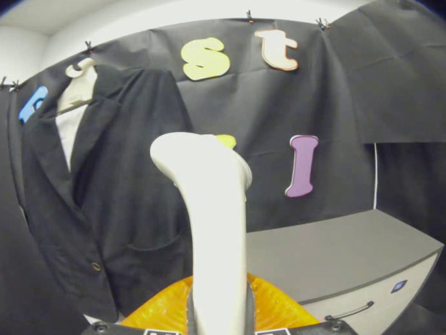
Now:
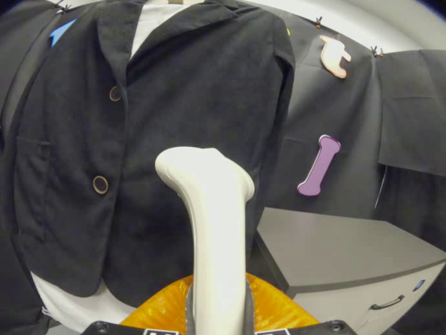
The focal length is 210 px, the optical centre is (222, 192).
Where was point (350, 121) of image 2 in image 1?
[322, 106]
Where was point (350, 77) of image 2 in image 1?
[303, 64]
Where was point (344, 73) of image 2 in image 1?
[294, 63]
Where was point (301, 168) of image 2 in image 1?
[283, 173]
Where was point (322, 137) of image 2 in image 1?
[293, 139]
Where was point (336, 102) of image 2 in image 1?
[297, 96]
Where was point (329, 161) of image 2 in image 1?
[310, 158]
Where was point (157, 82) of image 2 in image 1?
[93, 198]
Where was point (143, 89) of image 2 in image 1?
[89, 205]
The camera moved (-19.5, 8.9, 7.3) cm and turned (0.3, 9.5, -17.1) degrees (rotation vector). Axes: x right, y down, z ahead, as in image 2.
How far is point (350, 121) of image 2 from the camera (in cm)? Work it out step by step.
In image 1: (322, 106)
Lens distortion: too large to triangulate
Depth by eye ≈ 76.3 cm
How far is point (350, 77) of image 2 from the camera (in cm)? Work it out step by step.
In image 1: (303, 64)
Lens distortion: too large to triangulate
Depth by eye ≈ 69.1 cm
